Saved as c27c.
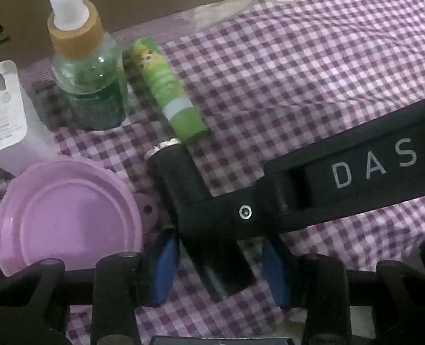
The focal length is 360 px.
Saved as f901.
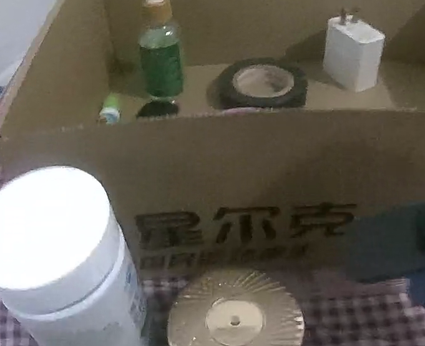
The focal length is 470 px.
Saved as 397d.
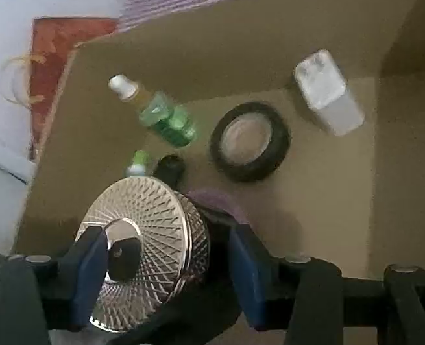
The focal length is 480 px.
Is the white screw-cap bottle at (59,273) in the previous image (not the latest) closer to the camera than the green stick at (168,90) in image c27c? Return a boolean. True
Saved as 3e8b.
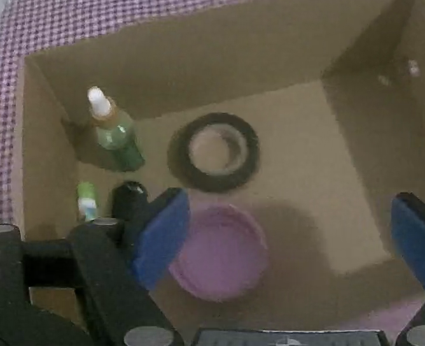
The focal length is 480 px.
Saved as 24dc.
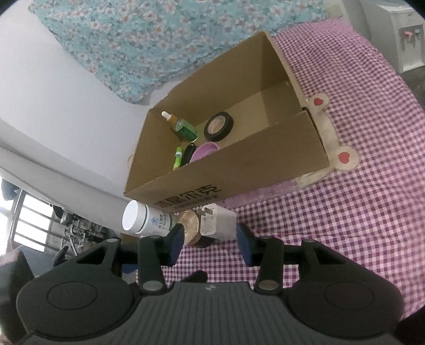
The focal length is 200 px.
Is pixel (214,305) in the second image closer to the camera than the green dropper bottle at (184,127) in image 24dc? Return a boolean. True
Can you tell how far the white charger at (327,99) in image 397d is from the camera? Roughly 308 millimetres
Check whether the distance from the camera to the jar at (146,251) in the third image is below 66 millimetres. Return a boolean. False
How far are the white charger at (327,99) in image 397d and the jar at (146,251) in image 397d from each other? Roughly 210 millimetres
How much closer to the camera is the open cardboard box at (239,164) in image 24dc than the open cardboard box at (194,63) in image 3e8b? 142 millimetres
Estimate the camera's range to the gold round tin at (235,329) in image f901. Roughly 176 millimetres
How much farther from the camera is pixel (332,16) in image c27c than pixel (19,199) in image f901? 64 millimetres
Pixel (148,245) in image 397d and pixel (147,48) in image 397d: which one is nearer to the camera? Pixel (148,245) in image 397d
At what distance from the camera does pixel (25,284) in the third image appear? Roughly 81 millimetres
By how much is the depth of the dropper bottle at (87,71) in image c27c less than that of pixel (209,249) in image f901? 96 millimetres
